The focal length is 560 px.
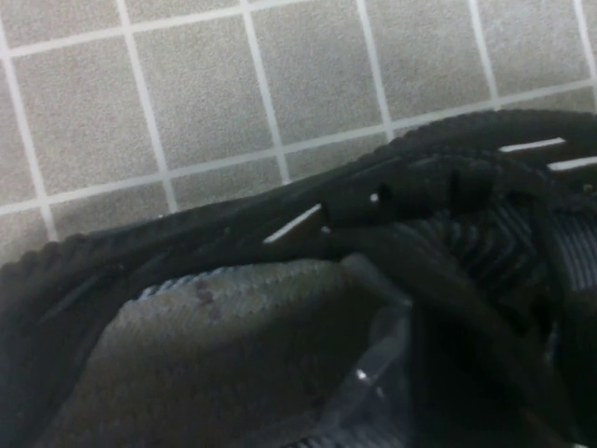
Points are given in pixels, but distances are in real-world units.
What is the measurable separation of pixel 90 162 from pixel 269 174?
58 millimetres

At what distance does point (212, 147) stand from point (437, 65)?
8.3cm

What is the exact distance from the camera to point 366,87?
0.636 ft

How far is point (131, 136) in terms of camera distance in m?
0.18

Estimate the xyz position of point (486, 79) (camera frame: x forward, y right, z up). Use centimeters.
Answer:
(19.9, 6.9, 5.3)

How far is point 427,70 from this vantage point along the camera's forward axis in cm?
19.6

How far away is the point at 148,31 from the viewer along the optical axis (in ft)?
0.60

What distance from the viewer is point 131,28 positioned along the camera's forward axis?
0.18m

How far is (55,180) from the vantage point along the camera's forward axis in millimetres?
182

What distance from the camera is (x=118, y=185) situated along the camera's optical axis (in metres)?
0.18

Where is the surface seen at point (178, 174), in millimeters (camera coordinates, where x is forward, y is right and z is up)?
(187, -37, 19)

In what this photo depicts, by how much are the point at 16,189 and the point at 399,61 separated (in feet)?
0.44

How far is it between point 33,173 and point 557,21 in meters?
0.19

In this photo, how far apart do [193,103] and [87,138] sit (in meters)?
0.04

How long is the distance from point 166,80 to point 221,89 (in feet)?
0.06

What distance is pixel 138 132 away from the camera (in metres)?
0.18

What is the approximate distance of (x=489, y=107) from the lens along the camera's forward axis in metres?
0.20

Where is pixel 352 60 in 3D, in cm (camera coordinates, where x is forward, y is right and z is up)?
(19.3, 2.1, 5.8)
